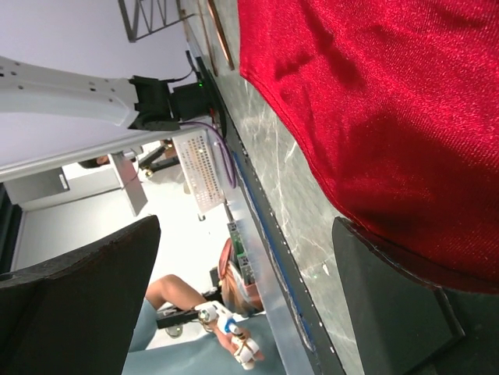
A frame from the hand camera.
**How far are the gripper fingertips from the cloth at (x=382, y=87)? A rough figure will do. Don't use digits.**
eighty-seven millimetres

